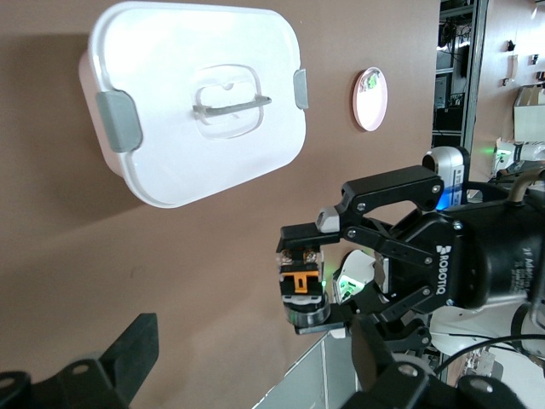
camera depth of the point at (38, 48) (centimeters):
41.6
camera depth of the point at (74, 235) (centimeters):
48.5
camera depth of the point at (297, 209) (centimeters):
85.4
camera depth of the point at (90, 313) (centimeters):
52.4
camera depth of the point at (120, 314) (centimeters):
55.9
camera depth of the point at (65, 48) (centimeters):
43.5
d(the point at (120, 314), the point at (38, 48)) (centimeters):
41.3
sensor-to-point at (325, 387) distance (centimeters):
112.9
